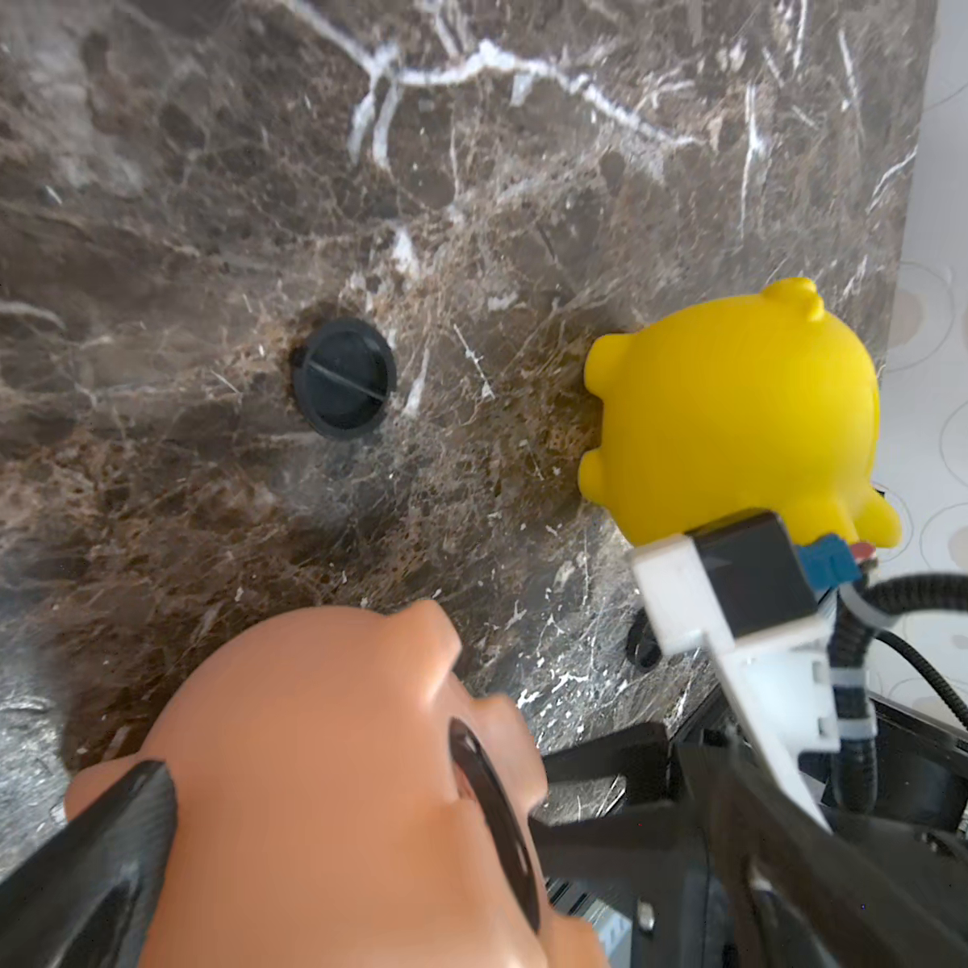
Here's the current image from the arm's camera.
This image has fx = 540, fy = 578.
In camera coordinates, the yellow piggy bank has a depth of 0.196 m.
Aiming the tool tip at the yellow piggy bank without moving forward requires 0.107 m to the right and 0.026 m up.
